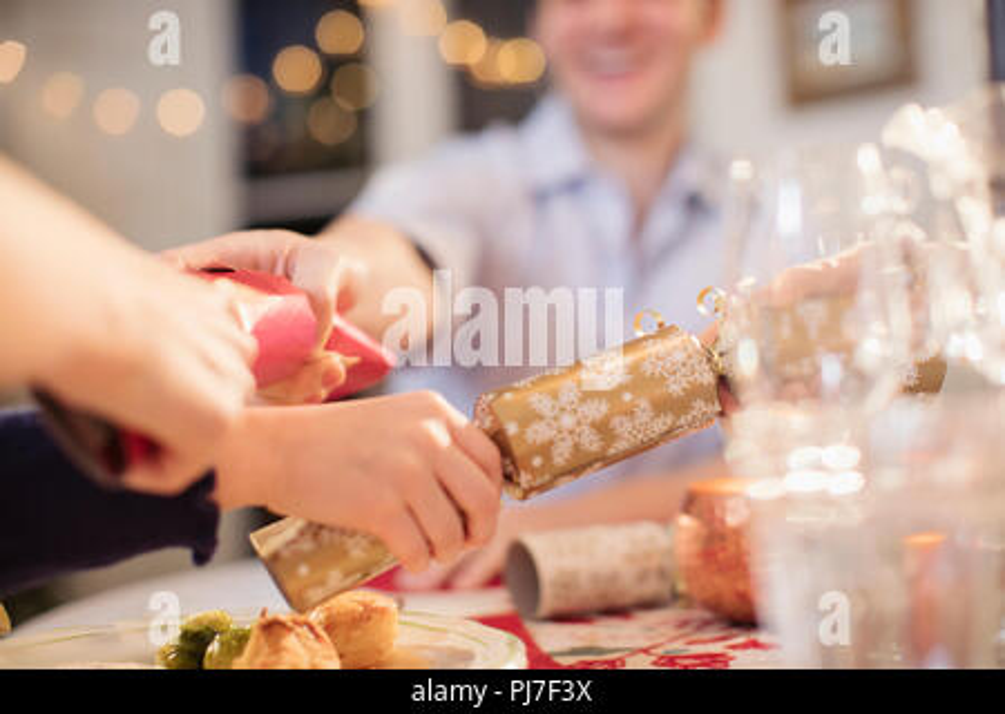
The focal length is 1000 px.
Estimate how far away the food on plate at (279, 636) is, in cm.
38.0
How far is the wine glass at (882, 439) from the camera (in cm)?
37.9
